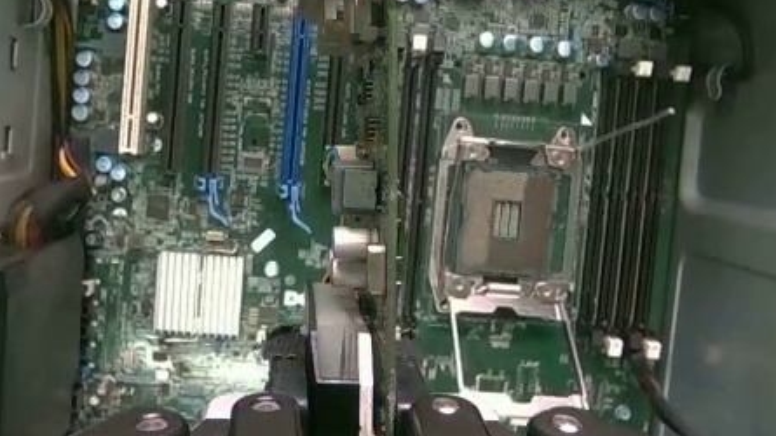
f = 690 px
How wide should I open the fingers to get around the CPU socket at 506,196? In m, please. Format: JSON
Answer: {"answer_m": 0.076}
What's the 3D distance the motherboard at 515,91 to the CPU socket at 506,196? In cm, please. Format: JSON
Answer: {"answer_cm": 5.5}
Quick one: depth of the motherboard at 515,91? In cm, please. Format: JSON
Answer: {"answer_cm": 35.3}
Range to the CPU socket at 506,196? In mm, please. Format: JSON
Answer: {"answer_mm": 358}
